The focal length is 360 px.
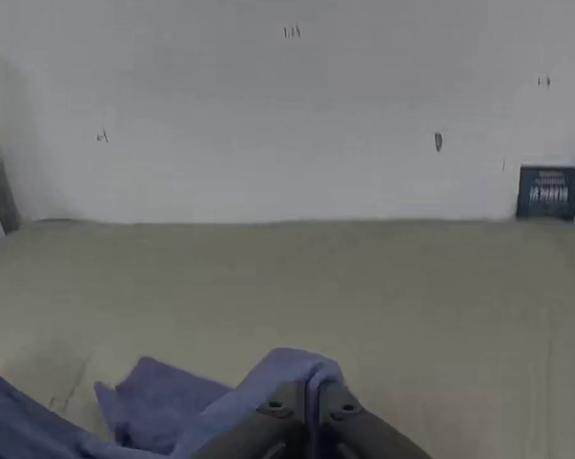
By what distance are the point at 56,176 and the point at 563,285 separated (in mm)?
1506

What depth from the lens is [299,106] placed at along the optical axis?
34.14 inches

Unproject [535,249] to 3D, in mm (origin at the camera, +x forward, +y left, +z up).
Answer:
(656, -526, -45)

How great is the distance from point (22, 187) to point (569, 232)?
1833 millimetres

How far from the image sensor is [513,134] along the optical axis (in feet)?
2.510

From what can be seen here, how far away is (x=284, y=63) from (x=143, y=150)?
49.4cm

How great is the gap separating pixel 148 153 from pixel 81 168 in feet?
0.989

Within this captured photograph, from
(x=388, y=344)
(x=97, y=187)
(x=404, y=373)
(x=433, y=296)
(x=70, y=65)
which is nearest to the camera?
(x=404, y=373)

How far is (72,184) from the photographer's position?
3.777 feet

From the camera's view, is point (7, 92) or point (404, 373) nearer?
point (404, 373)

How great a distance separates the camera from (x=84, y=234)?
1.049 meters

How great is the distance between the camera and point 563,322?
1.478ft

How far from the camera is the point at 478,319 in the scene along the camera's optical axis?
1.673 ft

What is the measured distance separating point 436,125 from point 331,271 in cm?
44.5

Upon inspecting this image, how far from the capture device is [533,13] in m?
0.621

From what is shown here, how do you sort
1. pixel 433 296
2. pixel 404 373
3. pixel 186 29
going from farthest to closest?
pixel 186 29, pixel 433 296, pixel 404 373

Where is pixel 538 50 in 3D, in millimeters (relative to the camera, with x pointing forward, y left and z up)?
(657, -587, 428)

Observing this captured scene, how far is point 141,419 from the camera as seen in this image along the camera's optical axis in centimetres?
41.3

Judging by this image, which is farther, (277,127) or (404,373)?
(277,127)

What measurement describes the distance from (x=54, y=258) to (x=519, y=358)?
1.102m

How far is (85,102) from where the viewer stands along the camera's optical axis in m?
0.997

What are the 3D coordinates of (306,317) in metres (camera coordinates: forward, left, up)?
(0.586, -0.029, -0.144)

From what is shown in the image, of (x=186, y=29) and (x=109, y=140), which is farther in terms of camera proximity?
(x=109, y=140)
